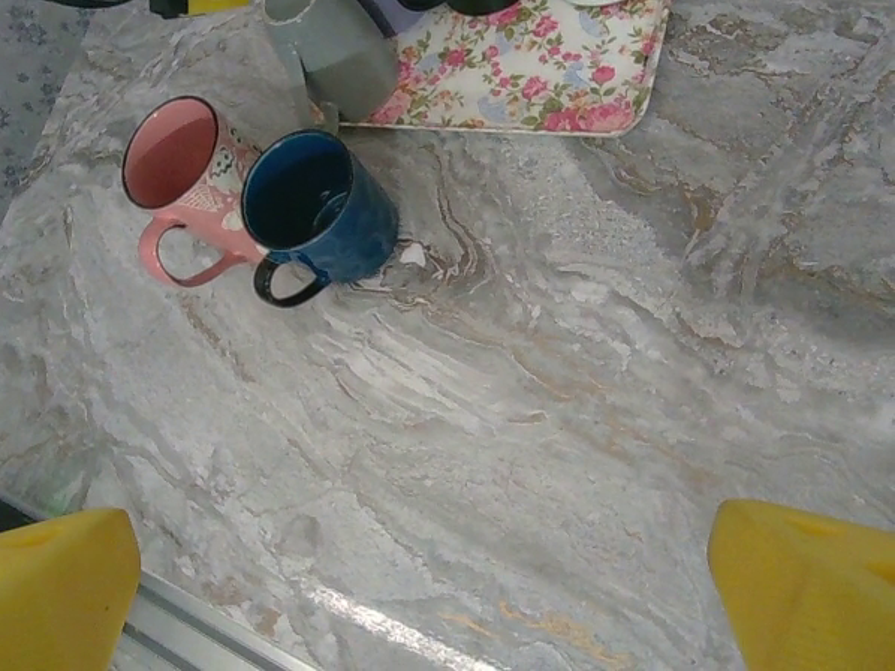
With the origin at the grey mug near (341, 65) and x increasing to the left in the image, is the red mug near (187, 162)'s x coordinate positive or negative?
positive
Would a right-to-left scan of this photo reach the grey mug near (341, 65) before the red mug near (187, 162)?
yes
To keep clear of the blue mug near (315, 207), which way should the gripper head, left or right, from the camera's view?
right
